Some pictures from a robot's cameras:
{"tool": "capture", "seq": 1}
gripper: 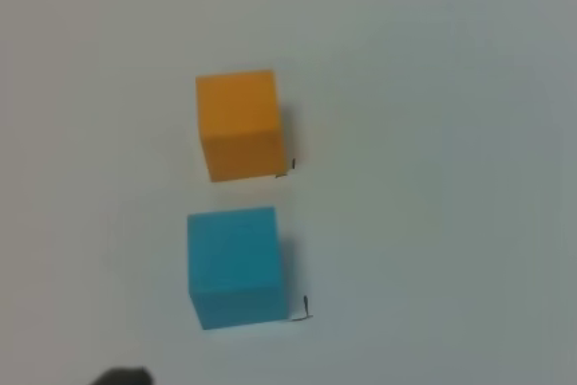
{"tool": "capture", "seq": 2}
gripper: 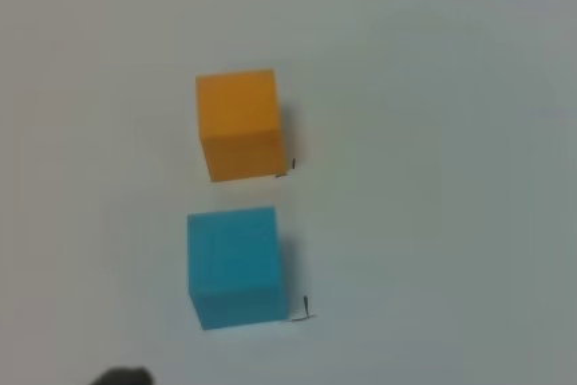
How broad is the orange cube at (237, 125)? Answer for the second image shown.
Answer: around 41 millimetres
